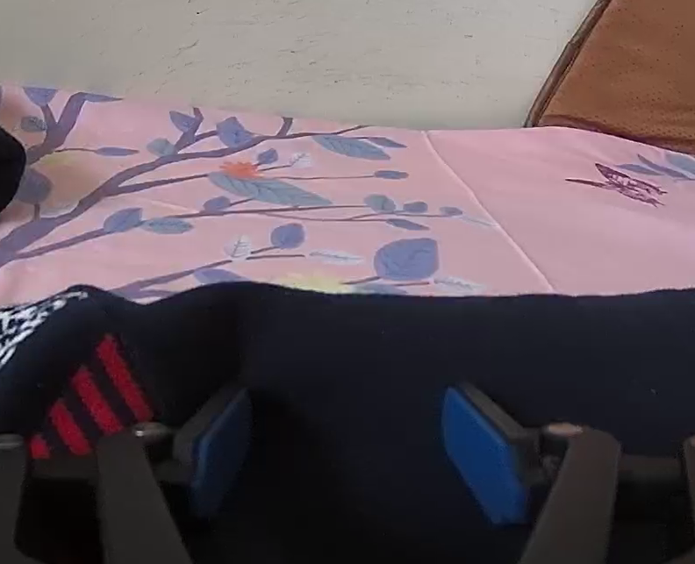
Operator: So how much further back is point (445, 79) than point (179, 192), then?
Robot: Behind point (179, 192), at a greater camera distance, sits point (445, 79), by 14.9cm.
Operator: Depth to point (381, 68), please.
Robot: Point (381, 68) appears at a camera distance of 45.6cm.
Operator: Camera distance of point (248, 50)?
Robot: Measured from the camera, point (248, 50) is 42.7cm away.
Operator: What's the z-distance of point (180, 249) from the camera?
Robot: In this image, the depth of point (180, 249) is roughly 27.2cm.
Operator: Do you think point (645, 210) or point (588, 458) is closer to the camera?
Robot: Out of point (645, 210) and point (588, 458), closest to the camera is point (588, 458).
